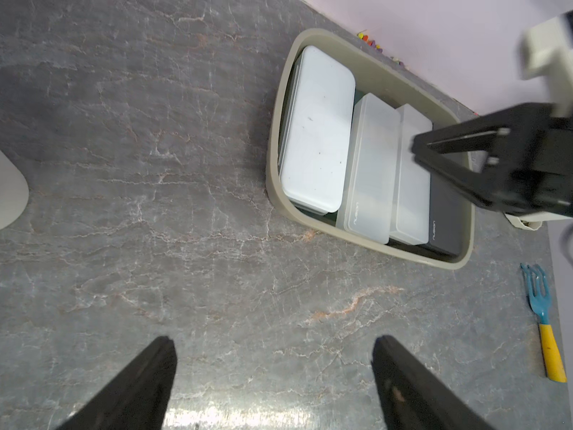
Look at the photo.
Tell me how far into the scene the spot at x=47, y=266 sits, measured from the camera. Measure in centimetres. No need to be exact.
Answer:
About 21 centimetres
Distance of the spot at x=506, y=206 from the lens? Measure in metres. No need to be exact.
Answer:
About 0.20 metres
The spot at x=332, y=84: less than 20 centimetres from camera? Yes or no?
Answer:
No
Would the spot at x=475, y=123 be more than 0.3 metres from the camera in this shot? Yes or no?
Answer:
No
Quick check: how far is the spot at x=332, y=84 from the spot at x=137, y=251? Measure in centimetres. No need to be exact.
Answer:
About 31 centimetres
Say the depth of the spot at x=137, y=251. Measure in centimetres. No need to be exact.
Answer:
About 24 centimetres
